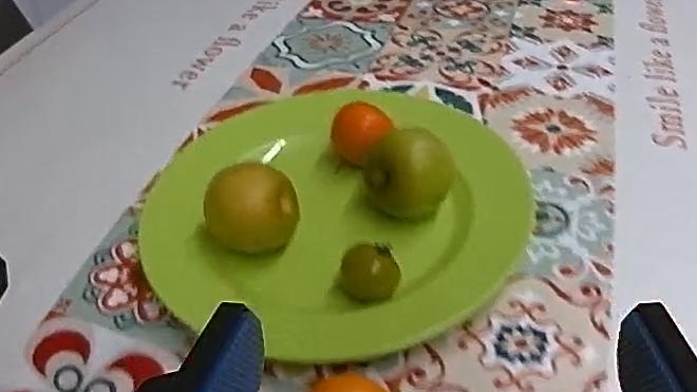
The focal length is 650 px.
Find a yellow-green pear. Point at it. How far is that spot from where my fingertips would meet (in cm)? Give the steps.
Where the fingertips would meet: at (446, 316), depth ≈ 12.9 cm
Yellow-green pear: at (249, 208), depth ≈ 31.1 cm
Forward = object depth - fingertip depth = 31.1 - 12.9 = 18.2 cm
Right of the fingertips ≈ -9.5 cm
Down from the fingertips ≈ -0.1 cm
Straight-line distance = sqrt(forward^2 + right^2 + down^2) = sqrt(18.2^2 + (-9.5)^2 + (-0.1)^2) = 20.5 cm
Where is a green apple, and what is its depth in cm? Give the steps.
Position in the image: (408, 171)
Opposite edges: (380, 213), (434, 134)
Size in the image = sqrt((434 - 380)^2 + (213 - 134)^2) = 96 px
True size ≈ 5.2 cm
Depth = focal length * true size / size in the image = 650 * 5.2 / 96 = 35.2 cm
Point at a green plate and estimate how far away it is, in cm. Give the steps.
Position in the image: (485, 245)
Opposite edges: (137, 259), (535, 197)
Size in the image = sqrt((535 - 137)^2 + (259 - 197)^2) = 403 px
True size ≈ 21.9 cm
Depth = focal length * true size / size in the image = 650 * 21.9 / 403 = 35.3 cm
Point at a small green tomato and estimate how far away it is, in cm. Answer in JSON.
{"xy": [369, 272], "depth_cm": 30.4}
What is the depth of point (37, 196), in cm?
38.6
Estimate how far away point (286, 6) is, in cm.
62.3
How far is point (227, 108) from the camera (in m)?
0.472
